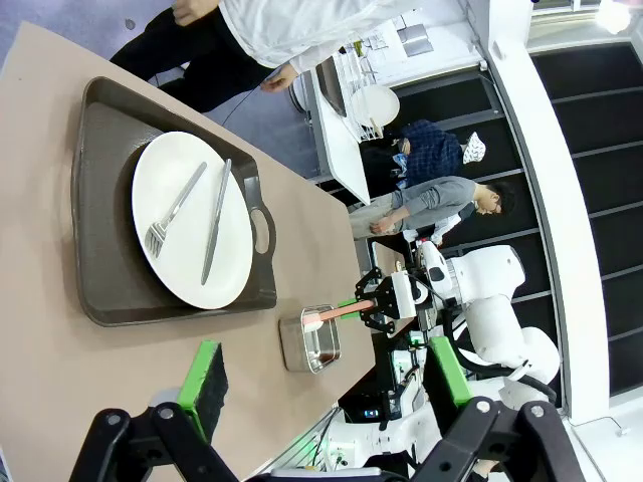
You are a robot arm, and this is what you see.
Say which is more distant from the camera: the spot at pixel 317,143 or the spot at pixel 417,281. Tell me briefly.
The spot at pixel 317,143.
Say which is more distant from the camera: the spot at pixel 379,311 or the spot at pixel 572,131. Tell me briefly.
The spot at pixel 572,131.
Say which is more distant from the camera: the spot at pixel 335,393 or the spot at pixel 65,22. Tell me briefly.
The spot at pixel 65,22.
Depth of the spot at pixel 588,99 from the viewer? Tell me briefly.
Close to 364.0 cm.
